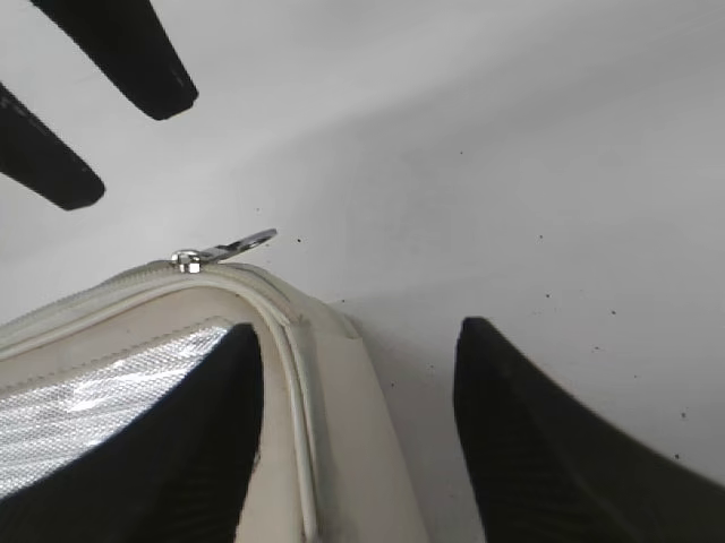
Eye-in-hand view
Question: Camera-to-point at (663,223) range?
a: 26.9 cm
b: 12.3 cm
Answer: a

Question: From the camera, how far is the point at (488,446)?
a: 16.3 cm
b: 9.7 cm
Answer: b

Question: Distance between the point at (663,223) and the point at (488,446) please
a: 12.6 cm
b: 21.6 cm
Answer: b

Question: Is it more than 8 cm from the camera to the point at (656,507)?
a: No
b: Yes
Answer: a

